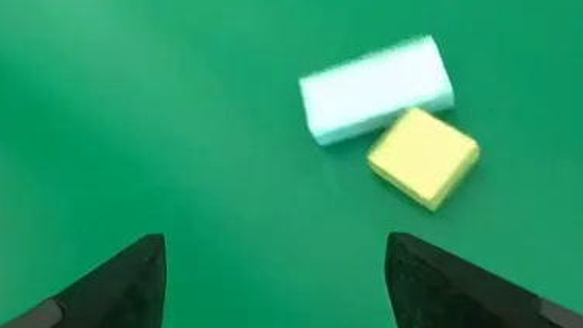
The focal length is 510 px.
Input: To line up with the small yellow-green square block near column 424, row 156, should the gripper sidestep left or right?
Output: Right.
Input: Quick one: in the image, is the small yellow-green square block near column 424, row 156 down or up from the short mint-teal bar near column 374, row 89?
Output: Down.
Input: Along the horizontal axis, is the end effector left of the short mint-teal bar near column 374, row 89?
Output: Yep.
